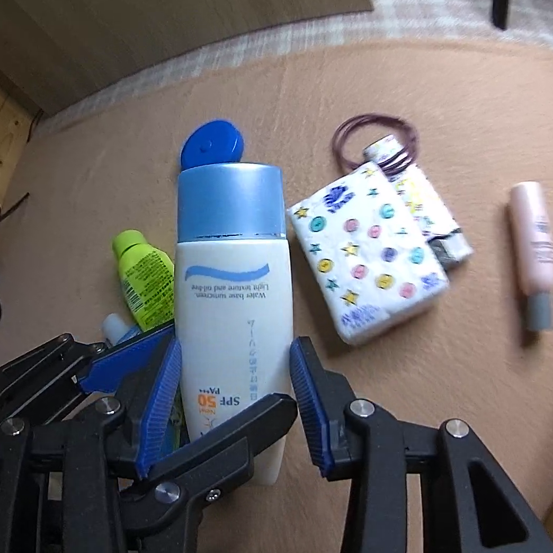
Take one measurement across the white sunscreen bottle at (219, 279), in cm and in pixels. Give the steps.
Actual size ≈ 4.1 cm
Edge pixels: (175, 282), (291, 276)
Size in pixels = √((291 − 175)² + (282 − 276)²) = 116 px
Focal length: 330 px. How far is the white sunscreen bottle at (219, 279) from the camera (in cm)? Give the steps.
Distance = focal length × actual size / size in pixels = 330 × 4.1 / 116 = 11.7 cm
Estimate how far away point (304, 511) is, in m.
0.14
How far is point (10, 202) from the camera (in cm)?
47.0
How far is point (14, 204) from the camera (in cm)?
45.6
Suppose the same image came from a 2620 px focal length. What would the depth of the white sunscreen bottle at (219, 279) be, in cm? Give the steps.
Distance = focal length × actual size / size in pixels = 2620 × 4.1 / 116 = 92.6 cm
